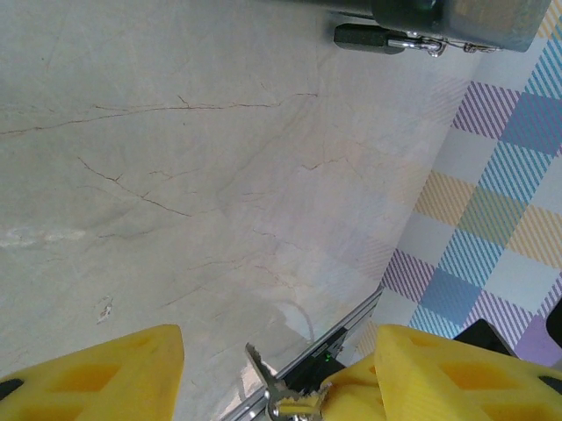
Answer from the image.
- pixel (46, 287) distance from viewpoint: 11.8 cm
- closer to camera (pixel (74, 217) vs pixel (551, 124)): Pixel (74, 217)
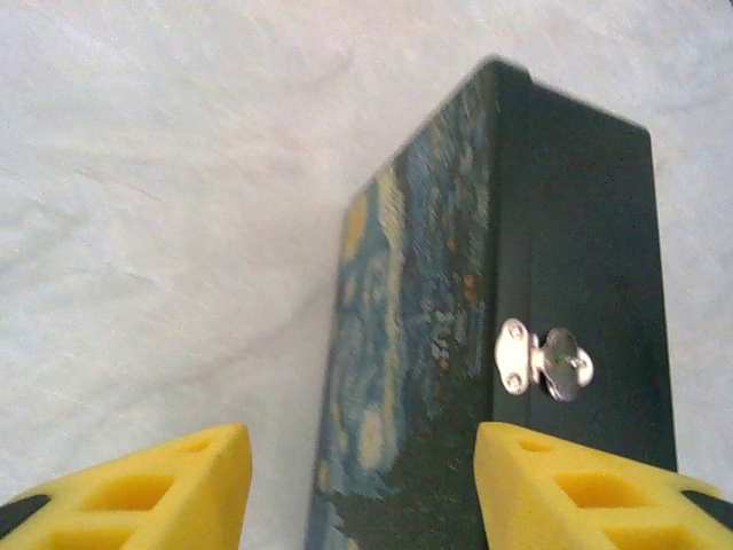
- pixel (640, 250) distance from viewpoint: 17.9 cm
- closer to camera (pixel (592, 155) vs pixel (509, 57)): Pixel (592, 155)
